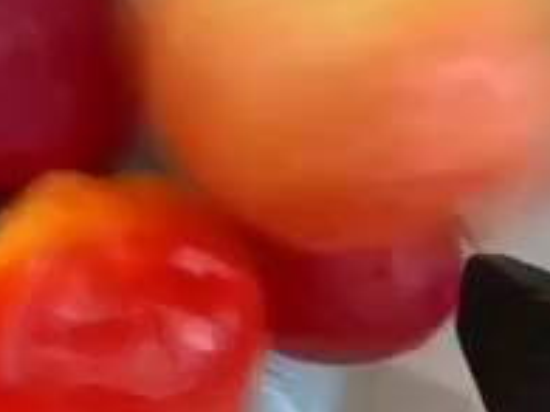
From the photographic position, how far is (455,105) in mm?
169

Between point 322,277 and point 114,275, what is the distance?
5.0cm

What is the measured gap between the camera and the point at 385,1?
163 millimetres

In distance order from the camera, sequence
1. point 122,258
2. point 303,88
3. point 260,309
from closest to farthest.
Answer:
point 303,88 < point 122,258 < point 260,309

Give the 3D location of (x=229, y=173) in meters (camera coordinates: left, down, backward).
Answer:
(0.009, -0.006, -0.167)

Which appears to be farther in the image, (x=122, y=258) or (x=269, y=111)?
(x=122, y=258)

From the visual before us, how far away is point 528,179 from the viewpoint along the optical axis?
186 mm

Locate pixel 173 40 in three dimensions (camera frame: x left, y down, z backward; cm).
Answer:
(1.9, -3.0, -16.7)

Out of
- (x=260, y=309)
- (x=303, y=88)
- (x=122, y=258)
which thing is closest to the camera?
(x=303, y=88)

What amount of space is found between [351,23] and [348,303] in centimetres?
7.4

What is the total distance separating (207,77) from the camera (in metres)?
0.163

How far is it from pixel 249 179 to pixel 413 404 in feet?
0.493

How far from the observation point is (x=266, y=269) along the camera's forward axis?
8.28 inches

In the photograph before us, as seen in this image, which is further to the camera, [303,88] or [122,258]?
[122,258]

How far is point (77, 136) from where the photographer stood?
0.207 metres

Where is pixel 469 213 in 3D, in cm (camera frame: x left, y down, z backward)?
(-3.4, 0.1, -18.5)

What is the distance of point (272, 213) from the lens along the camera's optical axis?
0.170m

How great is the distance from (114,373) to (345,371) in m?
0.115

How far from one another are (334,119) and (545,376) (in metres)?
0.070

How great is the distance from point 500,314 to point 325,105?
0.201 feet

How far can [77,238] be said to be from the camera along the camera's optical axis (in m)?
0.183

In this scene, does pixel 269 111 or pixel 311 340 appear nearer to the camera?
pixel 269 111

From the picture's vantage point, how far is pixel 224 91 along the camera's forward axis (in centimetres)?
16.2
